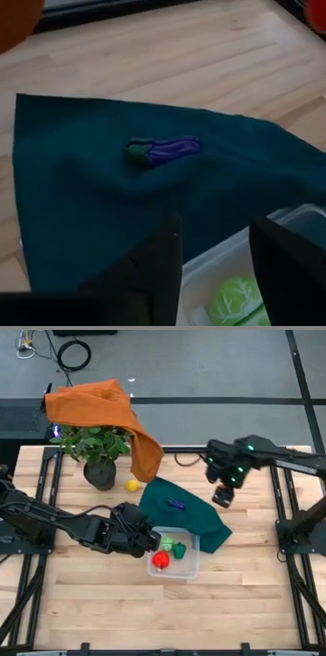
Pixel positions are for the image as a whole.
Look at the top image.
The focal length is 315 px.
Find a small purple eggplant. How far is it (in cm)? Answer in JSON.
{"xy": [165, 146], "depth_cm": 29.9}
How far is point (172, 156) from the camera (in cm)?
29.4
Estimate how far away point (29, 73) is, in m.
0.35
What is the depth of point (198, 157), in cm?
27.2
